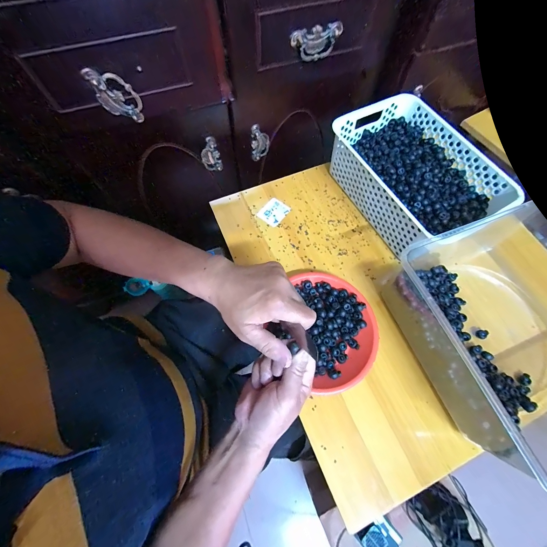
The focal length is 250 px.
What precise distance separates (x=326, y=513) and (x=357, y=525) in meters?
0.289

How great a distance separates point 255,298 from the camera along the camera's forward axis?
0.895 ft

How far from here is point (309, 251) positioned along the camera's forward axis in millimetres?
497

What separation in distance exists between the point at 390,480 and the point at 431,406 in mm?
126

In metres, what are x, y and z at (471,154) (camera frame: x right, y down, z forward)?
(0.372, -0.223, 0.468)

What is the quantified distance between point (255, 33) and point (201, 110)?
0.144m

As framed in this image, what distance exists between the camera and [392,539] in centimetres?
49.9

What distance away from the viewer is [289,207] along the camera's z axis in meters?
0.536

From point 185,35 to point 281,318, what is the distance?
1.355ft

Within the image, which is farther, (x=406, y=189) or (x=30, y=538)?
(x=406, y=189)

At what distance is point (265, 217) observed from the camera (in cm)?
52.5

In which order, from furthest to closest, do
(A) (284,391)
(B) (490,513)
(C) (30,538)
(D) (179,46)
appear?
(B) (490,513), (D) (179,46), (A) (284,391), (C) (30,538)

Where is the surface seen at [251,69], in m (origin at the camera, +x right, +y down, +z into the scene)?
(-0.037, -0.345, 0.423)

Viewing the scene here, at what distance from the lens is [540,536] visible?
2.378ft

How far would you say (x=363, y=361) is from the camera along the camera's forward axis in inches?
15.54

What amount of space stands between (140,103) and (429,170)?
52.0cm

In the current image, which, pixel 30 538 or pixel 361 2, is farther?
pixel 361 2

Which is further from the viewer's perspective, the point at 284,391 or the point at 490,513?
the point at 490,513

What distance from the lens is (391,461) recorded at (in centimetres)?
37.9

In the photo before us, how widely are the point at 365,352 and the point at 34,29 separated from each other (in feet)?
1.993

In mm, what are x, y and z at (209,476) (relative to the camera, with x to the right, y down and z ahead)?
(-73, 233, 286)

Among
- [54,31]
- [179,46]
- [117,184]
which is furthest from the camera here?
[117,184]

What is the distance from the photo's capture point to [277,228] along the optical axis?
0.516m
